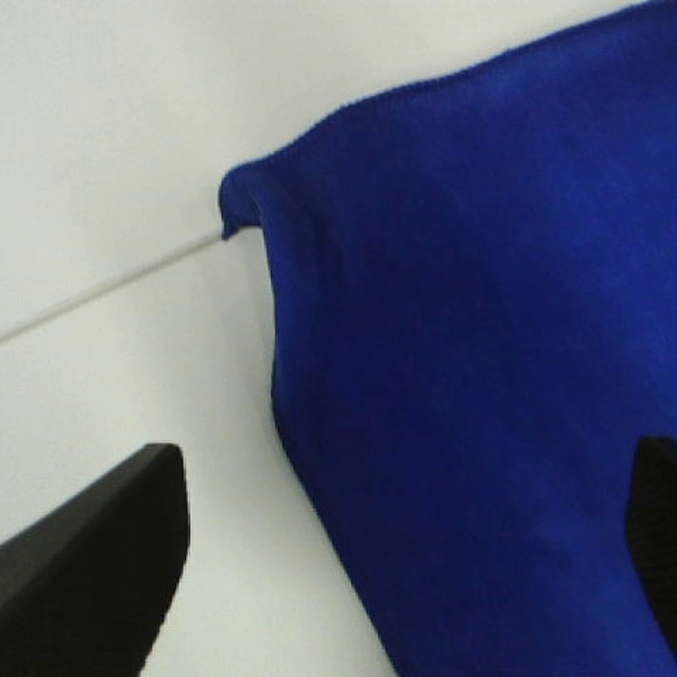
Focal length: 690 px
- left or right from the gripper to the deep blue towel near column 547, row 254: right
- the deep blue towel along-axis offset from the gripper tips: 0.136 meters
